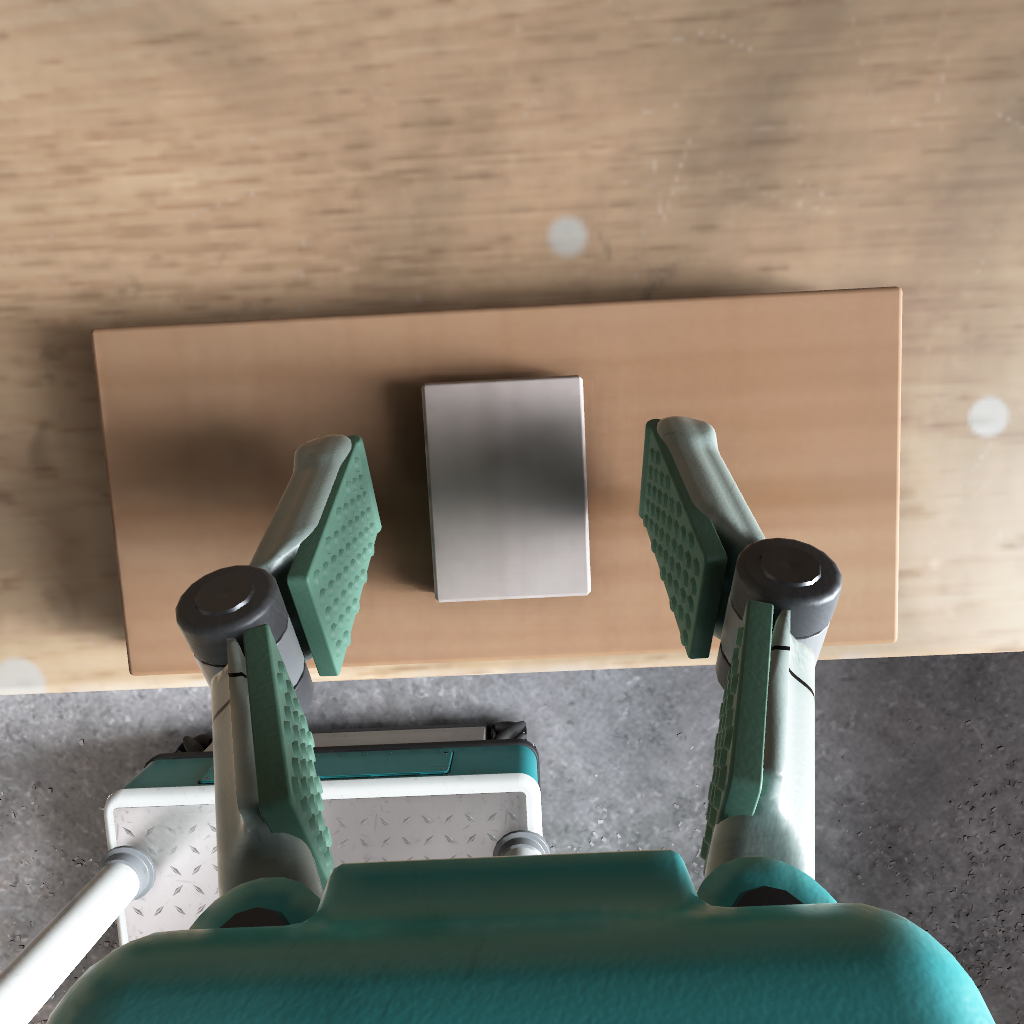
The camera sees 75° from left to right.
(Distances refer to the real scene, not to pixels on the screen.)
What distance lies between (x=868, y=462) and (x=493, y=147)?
0.397 ft

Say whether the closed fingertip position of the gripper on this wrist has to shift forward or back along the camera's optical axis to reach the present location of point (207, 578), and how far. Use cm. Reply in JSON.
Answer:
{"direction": "back", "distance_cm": 3.3}

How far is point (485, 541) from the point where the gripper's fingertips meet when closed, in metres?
0.018

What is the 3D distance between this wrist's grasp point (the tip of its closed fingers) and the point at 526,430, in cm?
2.2

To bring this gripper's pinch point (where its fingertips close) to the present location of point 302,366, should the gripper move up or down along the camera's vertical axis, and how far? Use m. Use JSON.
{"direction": "up", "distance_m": 0.033}

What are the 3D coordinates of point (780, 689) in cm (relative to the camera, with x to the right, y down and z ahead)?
(3.3, 2.2, 8.3)

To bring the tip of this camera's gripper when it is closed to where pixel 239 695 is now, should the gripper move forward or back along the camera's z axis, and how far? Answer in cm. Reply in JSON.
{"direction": "back", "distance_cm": 4.9}

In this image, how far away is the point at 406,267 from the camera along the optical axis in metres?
0.174

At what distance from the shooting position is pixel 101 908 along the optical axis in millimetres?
792

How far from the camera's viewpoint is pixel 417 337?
15.6 centimetres

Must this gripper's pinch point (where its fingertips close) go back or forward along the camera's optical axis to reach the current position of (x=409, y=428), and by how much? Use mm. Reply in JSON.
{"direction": "forward", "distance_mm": 22}

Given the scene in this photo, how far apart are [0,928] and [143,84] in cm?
151.0

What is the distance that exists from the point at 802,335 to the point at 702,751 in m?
1.075

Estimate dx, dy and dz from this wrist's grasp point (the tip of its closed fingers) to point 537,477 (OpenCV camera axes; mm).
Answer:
(7, -7, 14)

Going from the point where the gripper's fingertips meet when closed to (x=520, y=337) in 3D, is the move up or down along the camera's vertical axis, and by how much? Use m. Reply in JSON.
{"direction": "up", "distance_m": 0.040}

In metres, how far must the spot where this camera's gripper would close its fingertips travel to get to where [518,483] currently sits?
0.015

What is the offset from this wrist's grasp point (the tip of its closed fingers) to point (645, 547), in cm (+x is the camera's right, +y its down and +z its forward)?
(3.3, 1.0, 2.5)

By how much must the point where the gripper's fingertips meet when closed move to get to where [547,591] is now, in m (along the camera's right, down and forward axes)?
(0.009, 0.019, 0.017)

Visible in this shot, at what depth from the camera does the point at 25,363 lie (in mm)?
178

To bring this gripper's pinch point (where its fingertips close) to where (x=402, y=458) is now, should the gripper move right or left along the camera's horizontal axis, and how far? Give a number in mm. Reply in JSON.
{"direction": "left", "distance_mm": 25}
